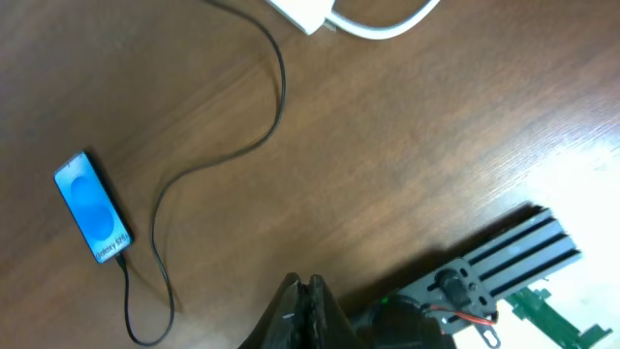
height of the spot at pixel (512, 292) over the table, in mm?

22 millimetres

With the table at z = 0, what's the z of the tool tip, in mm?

297 millimetres

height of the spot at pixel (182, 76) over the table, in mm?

0 millimetres

